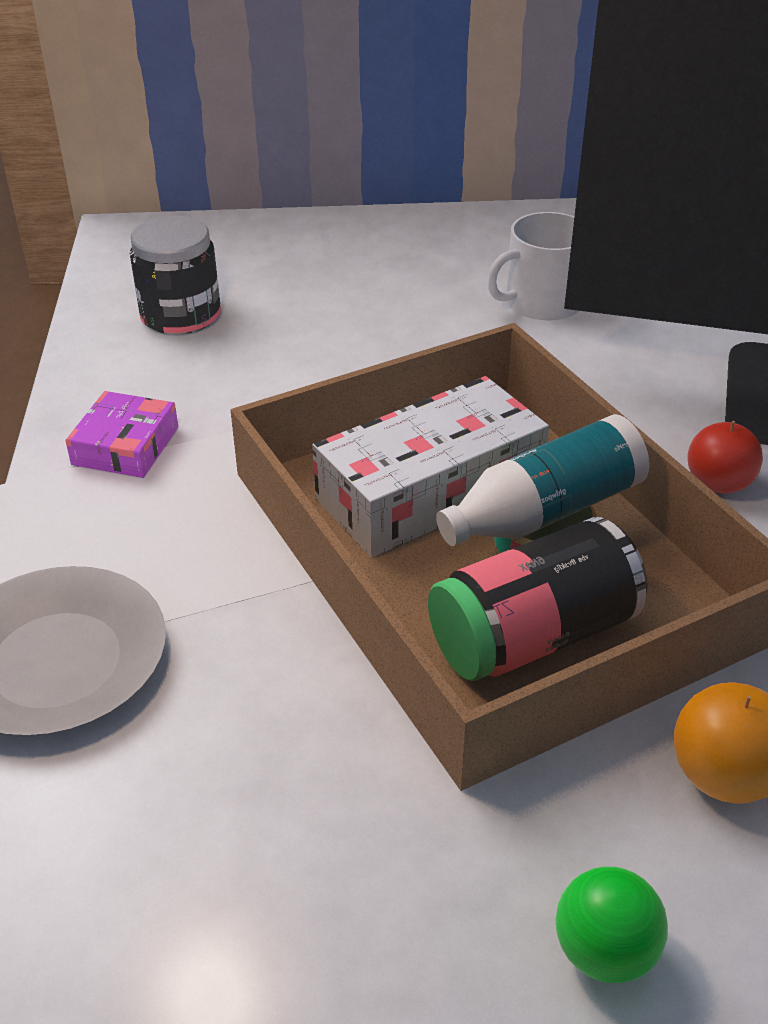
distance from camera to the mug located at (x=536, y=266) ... 124.4 cm
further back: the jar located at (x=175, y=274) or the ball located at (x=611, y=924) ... the jar
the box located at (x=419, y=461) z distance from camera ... 98.7 cm
